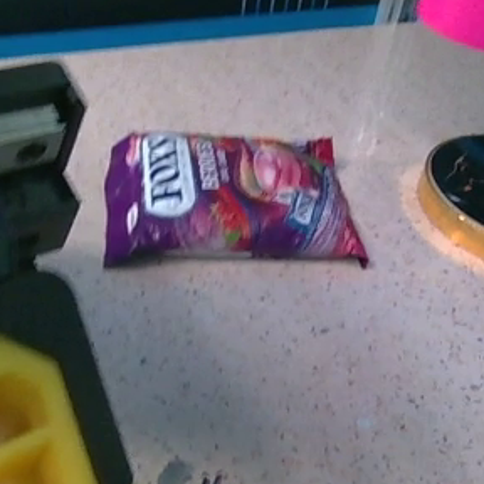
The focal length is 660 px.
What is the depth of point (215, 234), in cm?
39.9
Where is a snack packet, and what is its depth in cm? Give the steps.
Pixel: (195, 194)
Edges: (106, 200), (344, 198)
Size in pixels = √((344 - 106)² + (200 - 198)²) = 238 px
True size ≈ 15.7 cm
Depth = focal length · true size / size in pixels = 660 · 15.7 / 238 = 43.5 cm
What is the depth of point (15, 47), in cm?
64.1
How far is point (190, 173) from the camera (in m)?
0.425
